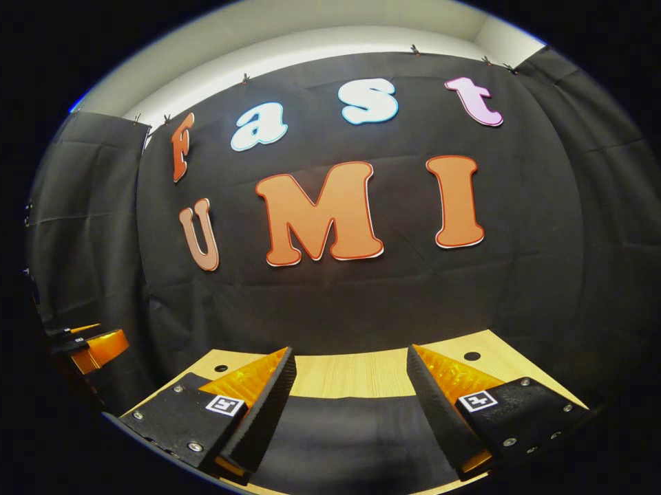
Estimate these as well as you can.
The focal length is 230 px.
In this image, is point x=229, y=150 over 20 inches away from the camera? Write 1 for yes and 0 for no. 1
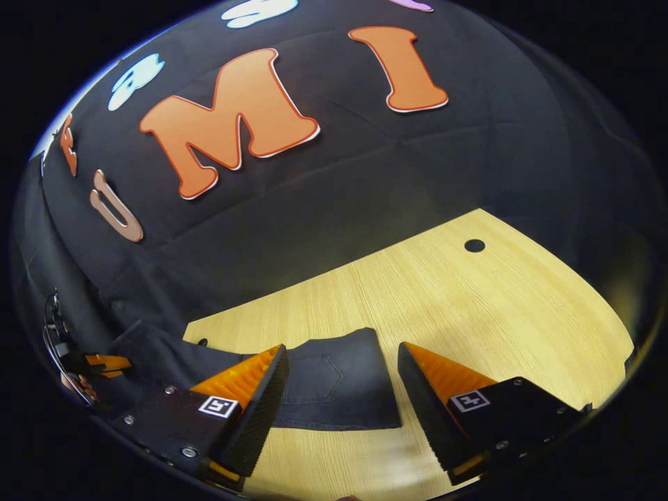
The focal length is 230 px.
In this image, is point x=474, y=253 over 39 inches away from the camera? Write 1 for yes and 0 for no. 0
